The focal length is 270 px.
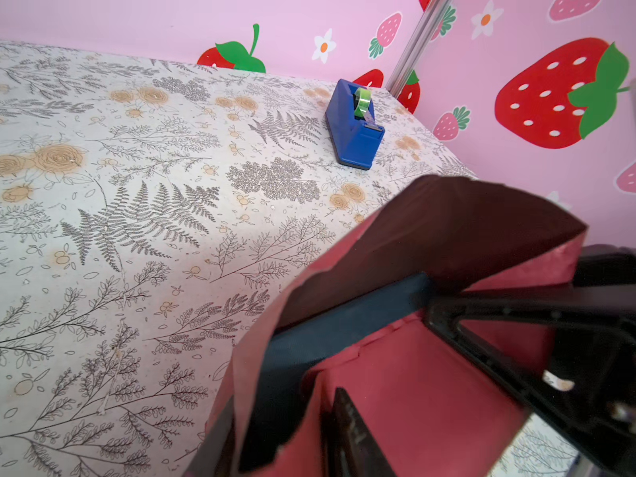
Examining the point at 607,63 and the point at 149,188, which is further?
the point at 607,63

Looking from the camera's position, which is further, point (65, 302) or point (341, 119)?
point (341, 119)

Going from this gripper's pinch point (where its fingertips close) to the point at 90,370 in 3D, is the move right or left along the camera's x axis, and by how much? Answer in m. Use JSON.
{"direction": "left", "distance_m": 0.152}

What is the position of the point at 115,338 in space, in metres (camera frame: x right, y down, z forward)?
(-0.157, 0.072, 0.188)

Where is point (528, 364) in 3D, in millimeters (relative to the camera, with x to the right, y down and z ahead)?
(99, 56, 136)

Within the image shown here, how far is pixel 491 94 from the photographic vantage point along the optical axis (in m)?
0.662

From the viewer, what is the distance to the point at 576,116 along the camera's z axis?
56.5cm

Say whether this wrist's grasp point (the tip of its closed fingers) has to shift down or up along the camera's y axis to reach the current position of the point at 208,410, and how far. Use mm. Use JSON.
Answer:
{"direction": "down", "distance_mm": 65}

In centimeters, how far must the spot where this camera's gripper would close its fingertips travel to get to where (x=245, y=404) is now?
2.5

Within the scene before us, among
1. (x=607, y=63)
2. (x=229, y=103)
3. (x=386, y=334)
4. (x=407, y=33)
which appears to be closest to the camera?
(x=386, y=334)

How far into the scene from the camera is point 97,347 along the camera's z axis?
0.589 ft

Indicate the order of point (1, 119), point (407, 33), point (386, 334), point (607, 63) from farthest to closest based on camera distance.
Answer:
point (407, 33)
point (607, 63)
point (1, 119)
point (386, 334)

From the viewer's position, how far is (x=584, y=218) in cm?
57.5

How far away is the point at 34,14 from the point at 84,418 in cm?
52.5

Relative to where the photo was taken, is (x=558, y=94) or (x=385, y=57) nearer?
(x=558, y=94)

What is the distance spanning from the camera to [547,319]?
0.114m

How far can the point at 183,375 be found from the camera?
0.631 feet

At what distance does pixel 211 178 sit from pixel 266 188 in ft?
0.232

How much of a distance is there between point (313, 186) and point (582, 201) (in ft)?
1.778

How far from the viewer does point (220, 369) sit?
205mm

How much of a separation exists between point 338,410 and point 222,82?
1.767ft

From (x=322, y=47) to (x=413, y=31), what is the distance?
278 millimetres

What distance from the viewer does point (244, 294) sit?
252mm

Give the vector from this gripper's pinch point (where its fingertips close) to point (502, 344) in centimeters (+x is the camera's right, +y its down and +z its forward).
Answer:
(10.0, -0.6, 4.8)

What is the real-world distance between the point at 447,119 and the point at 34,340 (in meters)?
0.860

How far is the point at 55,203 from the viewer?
0.751ft

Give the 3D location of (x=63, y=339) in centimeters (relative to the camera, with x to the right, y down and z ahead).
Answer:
(-18.7, 6.9, 17.3)
